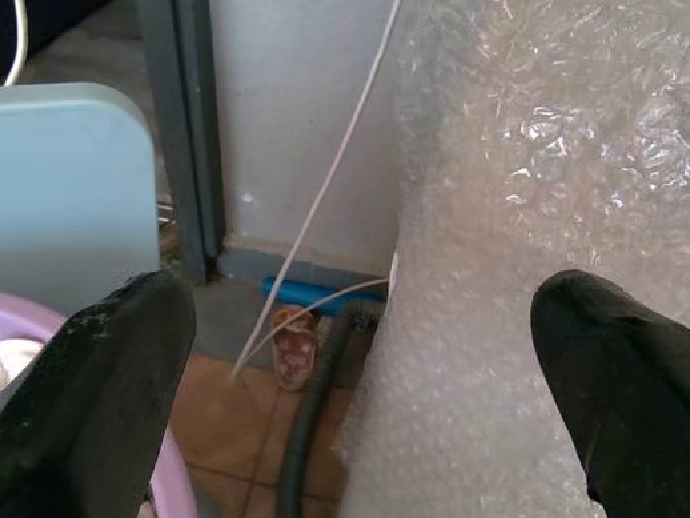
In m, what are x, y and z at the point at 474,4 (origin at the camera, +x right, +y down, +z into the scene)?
(0.036, -0.070, 0.151)

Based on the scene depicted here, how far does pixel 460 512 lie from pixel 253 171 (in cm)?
70.3

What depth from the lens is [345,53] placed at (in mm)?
737

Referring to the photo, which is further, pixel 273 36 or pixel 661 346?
pixel 273 36

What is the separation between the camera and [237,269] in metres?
0.97

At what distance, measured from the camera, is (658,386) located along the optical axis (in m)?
0.07

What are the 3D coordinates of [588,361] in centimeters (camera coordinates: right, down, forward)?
(3.7, 1.6, 8.3)

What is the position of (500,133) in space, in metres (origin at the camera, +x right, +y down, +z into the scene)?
(0.046, -0.037, 0.164)

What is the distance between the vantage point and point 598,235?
6.29 inches

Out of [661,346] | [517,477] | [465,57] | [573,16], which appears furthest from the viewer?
[517,477]

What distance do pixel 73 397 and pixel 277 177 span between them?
833 millimetres

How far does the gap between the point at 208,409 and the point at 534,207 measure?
79.0 cm

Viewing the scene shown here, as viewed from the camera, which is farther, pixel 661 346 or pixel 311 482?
pixel 311 482

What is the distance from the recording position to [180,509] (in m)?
0.20

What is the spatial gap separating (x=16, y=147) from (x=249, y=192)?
613mm

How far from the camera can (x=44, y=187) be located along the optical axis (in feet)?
1.00

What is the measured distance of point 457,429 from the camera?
240 millimetres

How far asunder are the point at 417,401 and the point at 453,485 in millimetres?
42

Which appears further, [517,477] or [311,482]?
[311,482]

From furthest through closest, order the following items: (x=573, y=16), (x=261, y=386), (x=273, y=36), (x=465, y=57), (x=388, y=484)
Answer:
(x=261, y=386) > (x=273, y=36) > (x=388, y=484) > (x=465, y=57) > (x=573, y=16)

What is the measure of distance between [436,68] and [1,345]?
0.730 feet

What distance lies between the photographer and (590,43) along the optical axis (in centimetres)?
13.6

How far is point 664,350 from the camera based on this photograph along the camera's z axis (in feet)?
0.23
